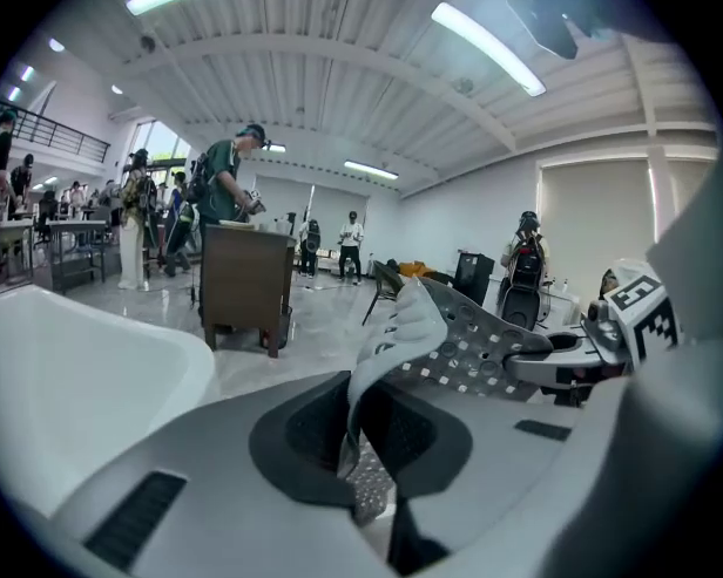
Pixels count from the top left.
Q: Does the spot at pixel x=323, y=367 lie beyond 2000 mm of the camera? Reply YES or NO.
A: NO
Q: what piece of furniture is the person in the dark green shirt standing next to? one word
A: Desk
Q: Camera-to-spot at pixel x=498, y=218 range in millimeters?
A: 2165
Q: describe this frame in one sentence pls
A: A wrist-view fisheye shot of a large white room with several people standing around, some wearing backpacks, and gripper jaws in the foreground.
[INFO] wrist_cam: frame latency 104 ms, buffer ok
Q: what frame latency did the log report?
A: 104 ms
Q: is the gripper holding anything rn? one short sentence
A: Yes, it's holding a grey flexible sheet with round suction-cup-like bumps.
